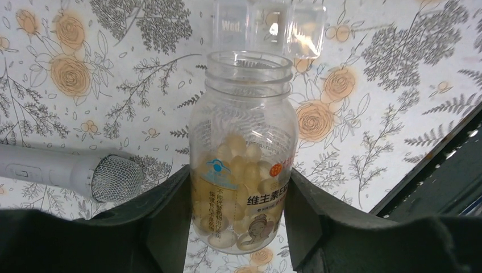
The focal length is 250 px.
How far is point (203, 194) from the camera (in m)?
0.11
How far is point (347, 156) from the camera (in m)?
0.24
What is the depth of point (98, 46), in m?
0.22
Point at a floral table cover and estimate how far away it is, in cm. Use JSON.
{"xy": [103, 58], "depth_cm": 22.6}
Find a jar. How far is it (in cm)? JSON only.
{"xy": [243, 123], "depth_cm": 9.4}
